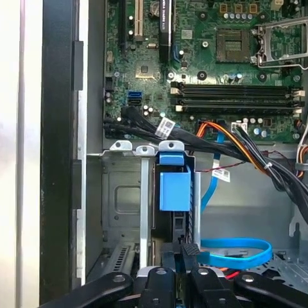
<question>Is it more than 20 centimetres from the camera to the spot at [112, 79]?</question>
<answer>yes</answer>
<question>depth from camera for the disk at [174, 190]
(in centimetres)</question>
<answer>roughly 17.2 centimetres</answer>
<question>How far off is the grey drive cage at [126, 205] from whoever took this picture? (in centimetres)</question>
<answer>roughly 32.7 centimetres</answer>
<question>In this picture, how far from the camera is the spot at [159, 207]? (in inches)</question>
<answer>roughly 6.9 inches</answer>
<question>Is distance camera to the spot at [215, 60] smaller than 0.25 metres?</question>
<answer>no</answer>
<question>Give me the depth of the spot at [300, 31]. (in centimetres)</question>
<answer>roughly 30.9 centimetres</answer>
